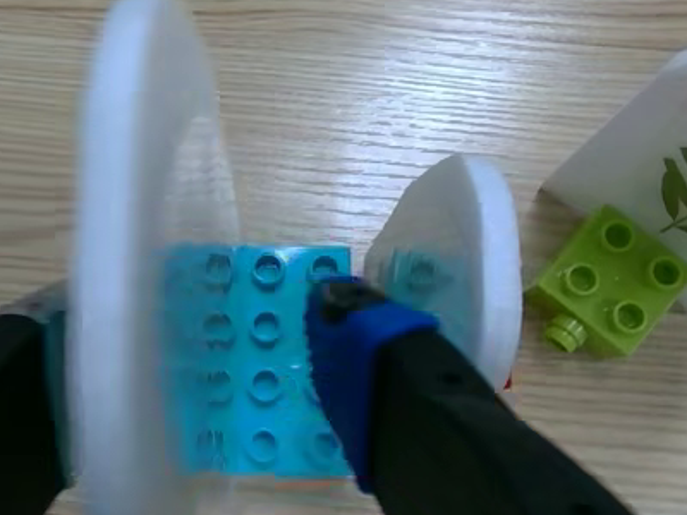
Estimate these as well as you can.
Could you tell me the width of the green brick? Tell me briefly. Answer: Something like 3.3 centimetres.
How far does the camera sit from the green brick? Answer in a sentence. Answer: Its depth is about 19.3 centimetres.
